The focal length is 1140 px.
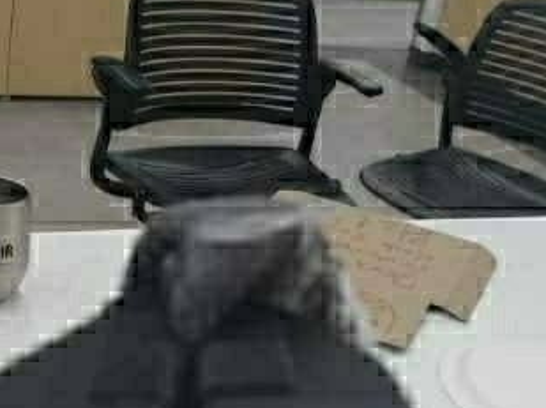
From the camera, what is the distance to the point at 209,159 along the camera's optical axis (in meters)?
2.139

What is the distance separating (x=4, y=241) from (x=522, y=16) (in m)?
1.626

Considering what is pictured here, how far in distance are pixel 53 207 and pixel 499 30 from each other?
1.372 meters

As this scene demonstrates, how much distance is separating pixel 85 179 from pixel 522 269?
2282 mm

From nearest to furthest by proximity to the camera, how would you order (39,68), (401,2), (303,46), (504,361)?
(504,361), (303,46), (39,68), (401,2)

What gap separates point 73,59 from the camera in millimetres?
3775

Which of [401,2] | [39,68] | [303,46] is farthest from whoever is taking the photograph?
[401,2]

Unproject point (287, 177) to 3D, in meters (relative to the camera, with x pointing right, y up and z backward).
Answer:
(0.024, 0.048, -2.103)

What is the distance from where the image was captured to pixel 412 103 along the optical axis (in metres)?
4.465

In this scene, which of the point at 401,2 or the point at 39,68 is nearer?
the point at 39,68

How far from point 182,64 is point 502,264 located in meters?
1.014

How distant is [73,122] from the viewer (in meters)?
3.775

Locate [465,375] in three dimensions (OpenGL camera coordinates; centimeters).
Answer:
(16.8, -15.1, -100.3)

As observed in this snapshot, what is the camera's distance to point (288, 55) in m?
2.169

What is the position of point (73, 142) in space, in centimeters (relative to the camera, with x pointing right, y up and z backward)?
(-63.9, 19.7, -362.8)

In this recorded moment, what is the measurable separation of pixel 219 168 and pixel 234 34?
258mm

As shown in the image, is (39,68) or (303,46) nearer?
(303,46)

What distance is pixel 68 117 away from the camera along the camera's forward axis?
3826 mm

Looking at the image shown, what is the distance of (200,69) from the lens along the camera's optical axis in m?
2.130

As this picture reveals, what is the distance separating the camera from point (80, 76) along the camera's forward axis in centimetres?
382.2

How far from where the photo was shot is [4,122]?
3.680 m

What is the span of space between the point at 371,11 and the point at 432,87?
0.705 m
